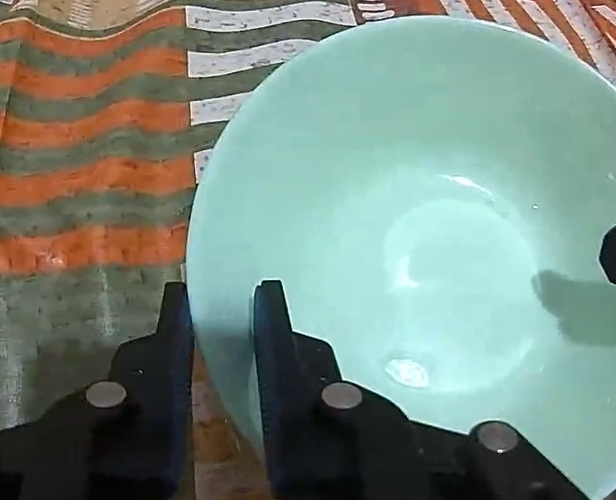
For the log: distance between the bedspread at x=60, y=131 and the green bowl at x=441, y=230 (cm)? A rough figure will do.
14

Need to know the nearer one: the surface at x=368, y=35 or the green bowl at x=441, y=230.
surface at x=368, y=35

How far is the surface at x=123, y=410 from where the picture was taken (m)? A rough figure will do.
0.08

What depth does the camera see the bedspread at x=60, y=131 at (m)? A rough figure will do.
0.16

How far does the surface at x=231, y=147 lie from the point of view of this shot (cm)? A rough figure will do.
12

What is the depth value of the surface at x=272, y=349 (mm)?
97

